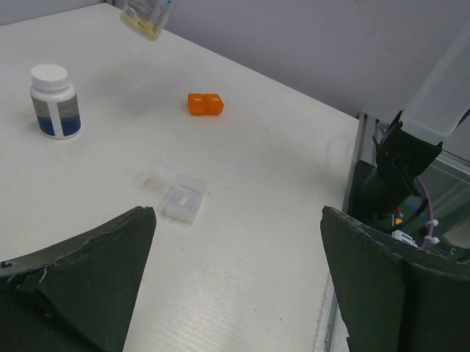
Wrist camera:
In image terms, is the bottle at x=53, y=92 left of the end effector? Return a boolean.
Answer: true
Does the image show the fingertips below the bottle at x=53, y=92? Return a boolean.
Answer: true
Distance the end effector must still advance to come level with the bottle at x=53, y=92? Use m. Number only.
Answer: 0.217
